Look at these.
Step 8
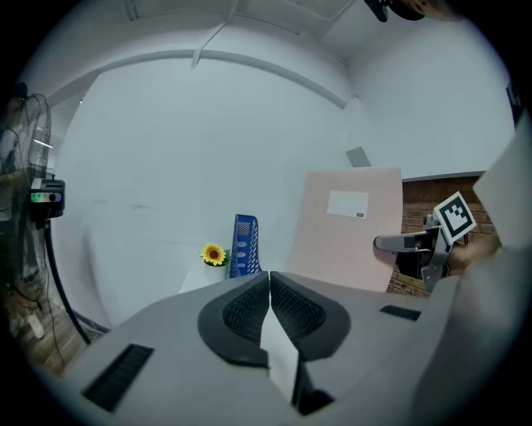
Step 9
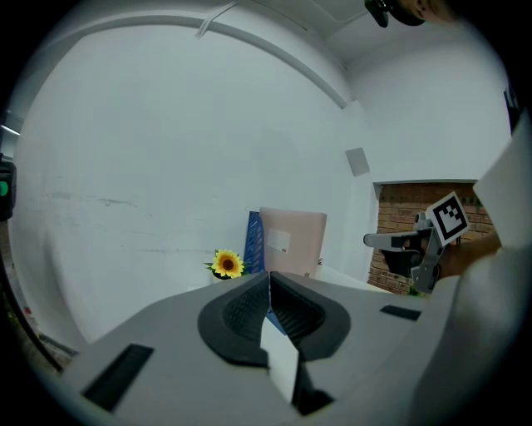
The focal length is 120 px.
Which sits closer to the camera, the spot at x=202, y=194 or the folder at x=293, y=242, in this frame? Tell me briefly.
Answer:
The closer one is the folder at x=293, y=242.
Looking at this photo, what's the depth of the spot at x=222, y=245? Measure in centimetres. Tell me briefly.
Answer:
About 44.4 centimeters.
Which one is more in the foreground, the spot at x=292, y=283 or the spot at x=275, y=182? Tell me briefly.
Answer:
The closer one is the spot at x=292, y=283.
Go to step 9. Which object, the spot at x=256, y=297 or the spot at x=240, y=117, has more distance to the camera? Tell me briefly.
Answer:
The spot at x=240, y=117 is further away.
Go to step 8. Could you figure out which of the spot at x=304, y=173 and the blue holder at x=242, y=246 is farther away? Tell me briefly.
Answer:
The spot at x=304, y=173.
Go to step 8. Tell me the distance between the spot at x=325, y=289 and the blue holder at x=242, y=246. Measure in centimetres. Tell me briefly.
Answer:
roughly 49.8 centimeters
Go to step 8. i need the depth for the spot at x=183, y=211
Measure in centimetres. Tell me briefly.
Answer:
51.2 centimeters, roughly.
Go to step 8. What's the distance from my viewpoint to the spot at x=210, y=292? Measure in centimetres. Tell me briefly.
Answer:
Its depth is about 7.1 centimeters.
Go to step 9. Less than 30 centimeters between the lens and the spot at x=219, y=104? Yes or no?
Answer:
No.
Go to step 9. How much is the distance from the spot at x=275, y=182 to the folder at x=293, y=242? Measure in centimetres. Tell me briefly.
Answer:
~31.4 centimeters
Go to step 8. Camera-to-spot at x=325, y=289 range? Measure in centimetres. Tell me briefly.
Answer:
7.5 centimeters or so.
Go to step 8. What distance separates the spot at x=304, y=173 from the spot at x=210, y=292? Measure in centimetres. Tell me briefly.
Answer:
Around 74.4 centimeters, point to point.
